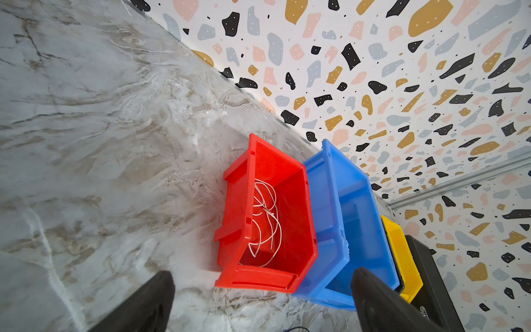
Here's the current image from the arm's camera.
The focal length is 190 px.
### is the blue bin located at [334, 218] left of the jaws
No.

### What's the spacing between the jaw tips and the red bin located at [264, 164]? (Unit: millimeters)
Approx. 222 mm.

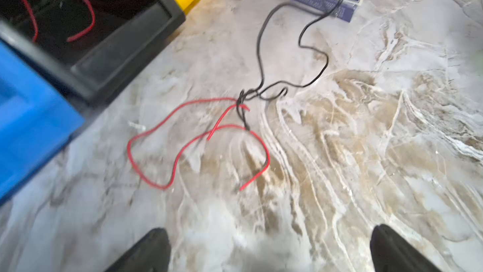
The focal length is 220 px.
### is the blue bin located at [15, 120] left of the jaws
Yes.

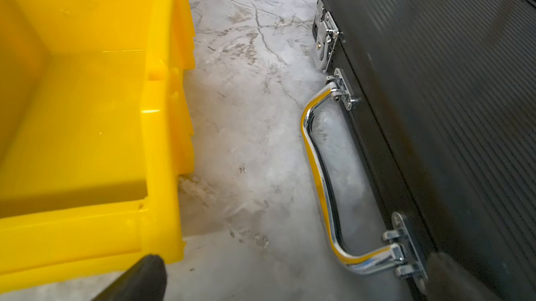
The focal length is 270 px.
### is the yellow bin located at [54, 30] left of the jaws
Yes.

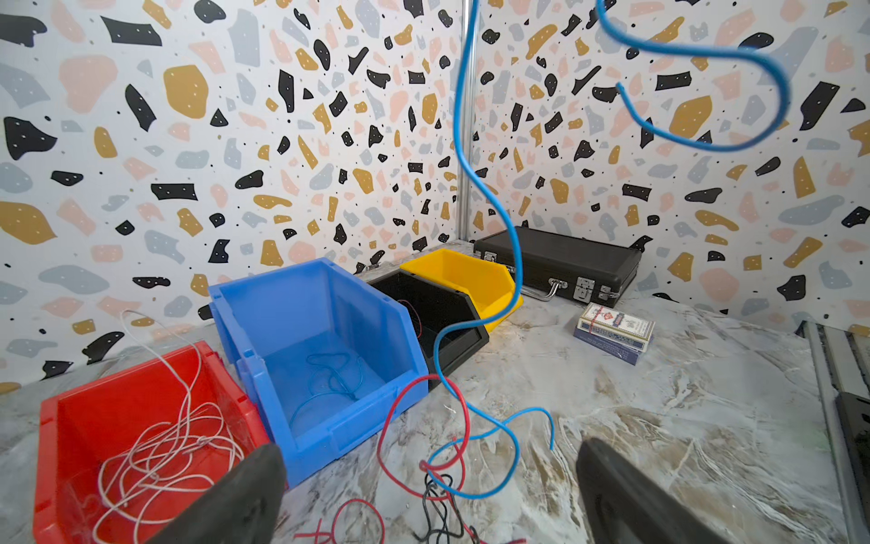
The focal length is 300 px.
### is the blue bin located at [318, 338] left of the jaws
Yes.

